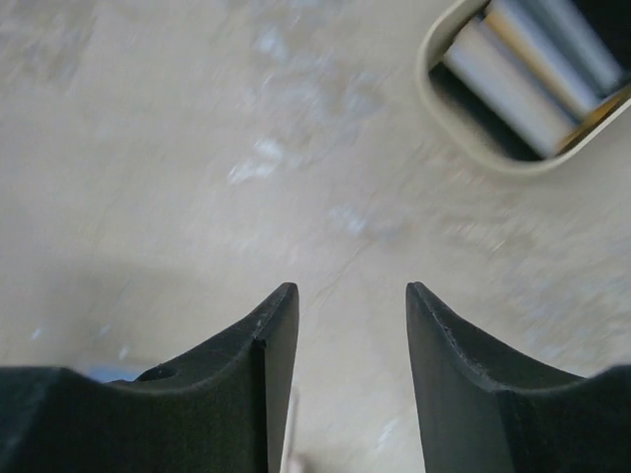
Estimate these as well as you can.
Which side of the fingers is the card holder at (475, 129) on, and how far over in m?
0.075 m right

How far in front of the tool tip does the card holder at (475, 129) sit along the tool axis, ignoring sideways offset in m?
0.138 m

